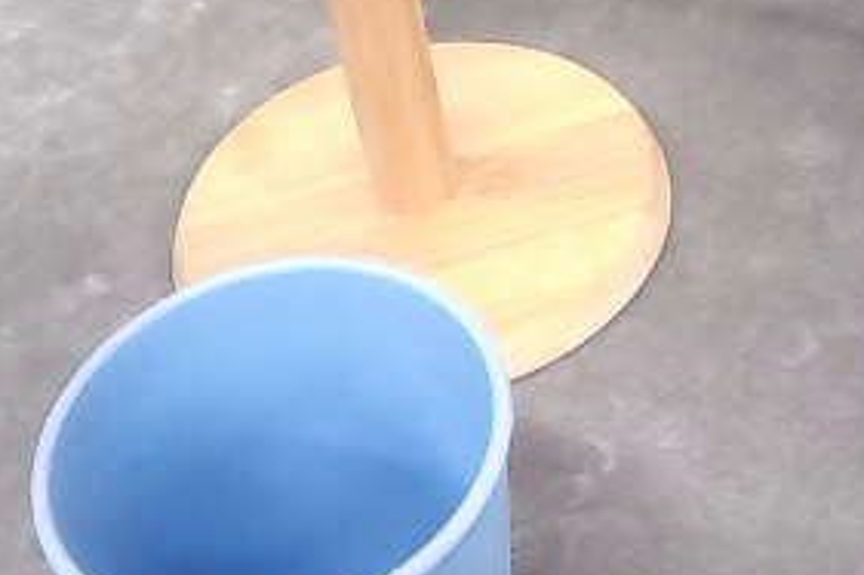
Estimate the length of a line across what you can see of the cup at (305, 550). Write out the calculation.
Real size ≈ 7.7 cm
Edges: (44, 550), (508, 550)
Size in pixels = 508 − 44 = 464 px
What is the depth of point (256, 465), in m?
0.288
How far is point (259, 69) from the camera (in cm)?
49.3
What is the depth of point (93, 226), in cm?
45.4
